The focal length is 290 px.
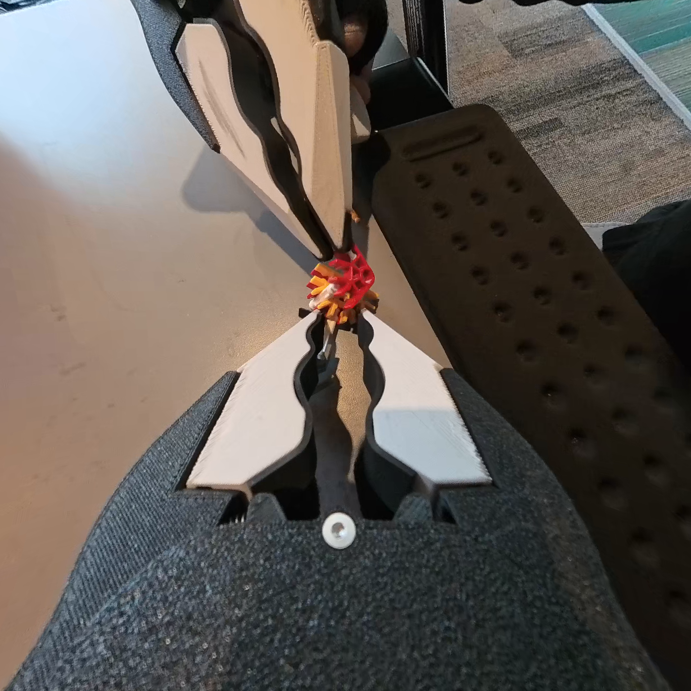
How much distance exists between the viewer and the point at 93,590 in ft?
0.156

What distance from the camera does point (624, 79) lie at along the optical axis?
3.939 ft

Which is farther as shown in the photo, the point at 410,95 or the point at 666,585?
the point at 410,95

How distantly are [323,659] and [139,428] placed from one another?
0.493ft

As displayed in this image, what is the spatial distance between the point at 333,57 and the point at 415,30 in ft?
0.664

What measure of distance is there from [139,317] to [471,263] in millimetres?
183

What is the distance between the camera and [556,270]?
5.89 inches

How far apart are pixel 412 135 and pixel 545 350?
0.464 feet

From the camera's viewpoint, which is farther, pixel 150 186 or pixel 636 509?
pixel 150 186

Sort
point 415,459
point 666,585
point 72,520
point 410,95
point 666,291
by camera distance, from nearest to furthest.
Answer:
point 415,459, point 666,585, point 72,520, point 666,291, point 410,95

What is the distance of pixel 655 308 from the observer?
7.09 inches

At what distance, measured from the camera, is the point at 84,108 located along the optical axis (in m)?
0.201

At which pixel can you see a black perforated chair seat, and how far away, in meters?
[523, 299], 0.145 meters

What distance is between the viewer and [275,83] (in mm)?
102

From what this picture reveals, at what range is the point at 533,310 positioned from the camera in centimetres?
14.4

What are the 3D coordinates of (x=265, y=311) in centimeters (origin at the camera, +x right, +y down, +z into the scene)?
(-4.6, -1.9, 16.5)

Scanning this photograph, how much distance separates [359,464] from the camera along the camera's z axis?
0.144 m

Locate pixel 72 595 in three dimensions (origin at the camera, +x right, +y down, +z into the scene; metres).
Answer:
(-0.044, 0.040, 0.047)
